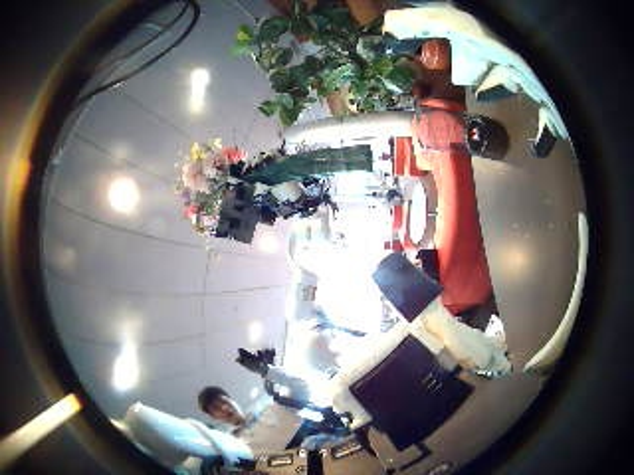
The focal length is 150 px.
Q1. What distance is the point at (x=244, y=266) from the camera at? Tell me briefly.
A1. I'd say 2.25 metres.

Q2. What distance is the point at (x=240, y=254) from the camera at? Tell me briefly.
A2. I'd say 2.16 metres.

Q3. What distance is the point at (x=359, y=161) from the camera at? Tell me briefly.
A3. I'd say 0.16 metres.

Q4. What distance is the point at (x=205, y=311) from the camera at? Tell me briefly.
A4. I'd say 1.53 metres.

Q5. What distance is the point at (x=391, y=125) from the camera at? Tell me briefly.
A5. I'd say 2.29 metres.

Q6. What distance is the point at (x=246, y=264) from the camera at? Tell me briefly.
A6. I'd say 2.28 metres.

